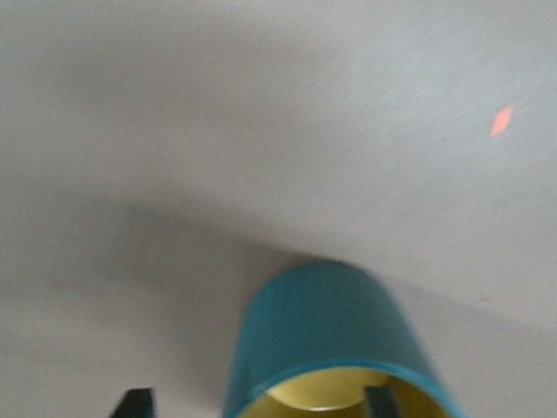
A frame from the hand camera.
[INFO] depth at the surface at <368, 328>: 18 centimetres
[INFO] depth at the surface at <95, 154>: 24 centimetres
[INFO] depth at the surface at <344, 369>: 25 centimetres
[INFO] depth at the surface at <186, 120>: 23 centimetres
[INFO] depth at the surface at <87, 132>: 23 centimetres
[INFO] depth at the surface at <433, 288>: 25 centimetres
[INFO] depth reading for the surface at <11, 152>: 24 centimetres
